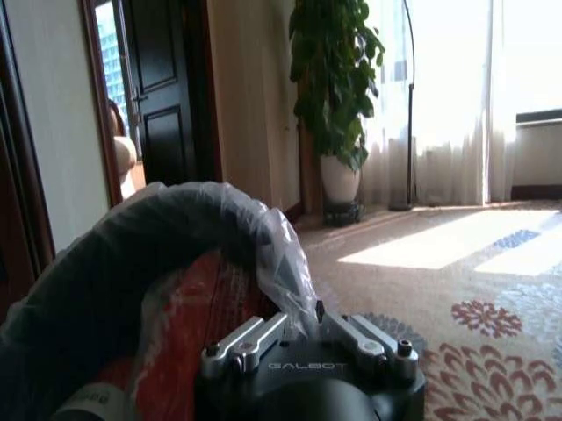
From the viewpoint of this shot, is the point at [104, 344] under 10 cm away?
No
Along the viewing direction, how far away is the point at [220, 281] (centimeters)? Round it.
Around 21 cm.
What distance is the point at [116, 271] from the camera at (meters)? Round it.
Maybe 0.21 m.
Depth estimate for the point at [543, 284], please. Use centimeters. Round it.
I'd estimate 122 cm.
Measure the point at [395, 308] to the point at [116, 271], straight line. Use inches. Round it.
Somewhere around 45 in.
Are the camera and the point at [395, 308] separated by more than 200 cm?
No
